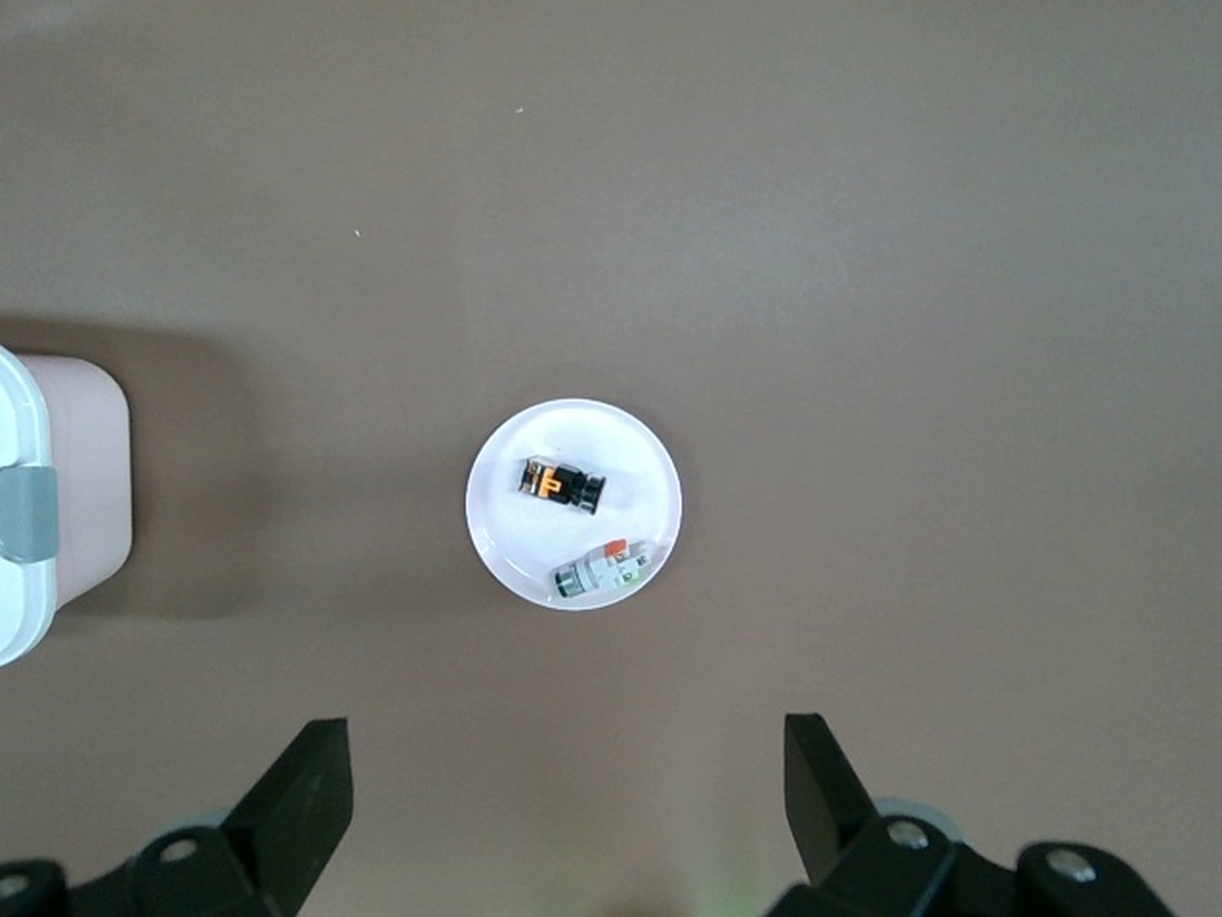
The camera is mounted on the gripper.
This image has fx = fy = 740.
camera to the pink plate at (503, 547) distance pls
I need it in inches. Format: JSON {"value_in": 25.6}
